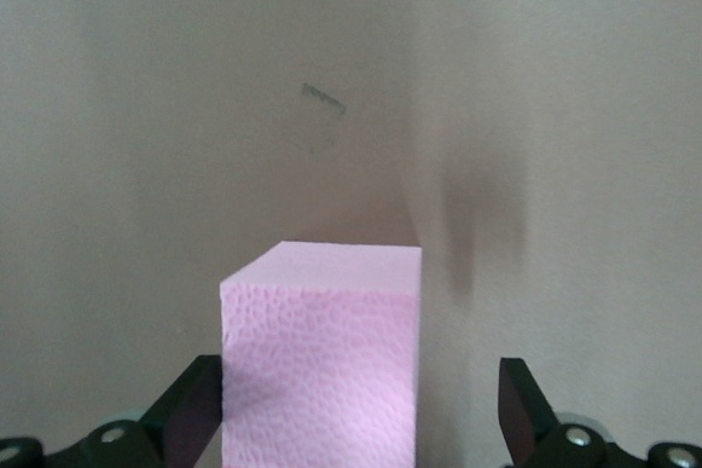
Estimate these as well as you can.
What lateral and vertical jog brings the TCP onto the line toward the pink foam cube at column 323, row 371, in cm? Reply in plain English.
Answer:
The planar move that aligns the end effector with the pink foam cube at column 323, row 371 is 0.9 cm left and 1.8 cm up.
Give me the depth of the pink foam cube at column 323, row 371. (in cm) Reply in plain English.
Answer:
Looking through the camera, the pink foam cube at column 323, row 371 is about 13.3 cm away.
